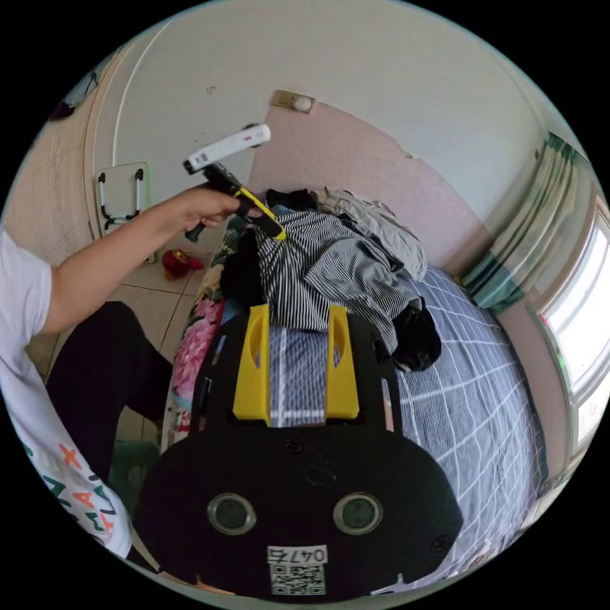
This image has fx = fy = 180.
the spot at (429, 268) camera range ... 36.3 inches
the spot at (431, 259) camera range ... 39.6 inches
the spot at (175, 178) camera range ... 21.9 inches
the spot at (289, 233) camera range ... 12.7 inches
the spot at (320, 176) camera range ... 25.2 inches
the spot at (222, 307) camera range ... 12.4 inches
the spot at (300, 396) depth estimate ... 10.4 inches
